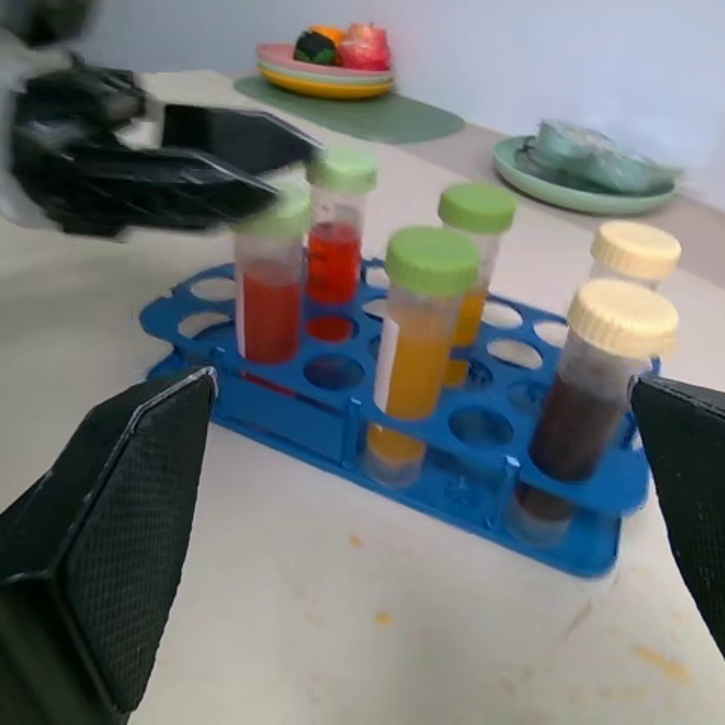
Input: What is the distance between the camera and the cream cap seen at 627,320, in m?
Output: approx. 0.191 m
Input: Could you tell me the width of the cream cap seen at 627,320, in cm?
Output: approx. 3.3 cm
